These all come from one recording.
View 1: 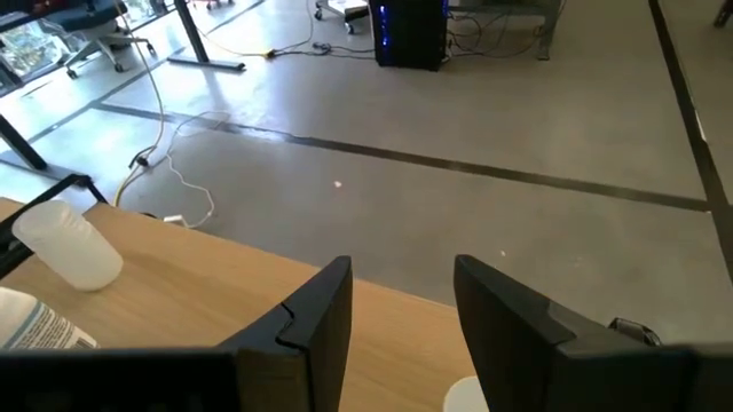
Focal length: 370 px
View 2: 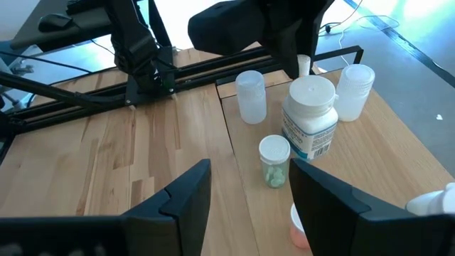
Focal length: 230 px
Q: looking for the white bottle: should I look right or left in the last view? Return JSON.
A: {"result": "right"}
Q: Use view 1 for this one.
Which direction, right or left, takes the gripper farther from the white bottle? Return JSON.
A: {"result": "right"}
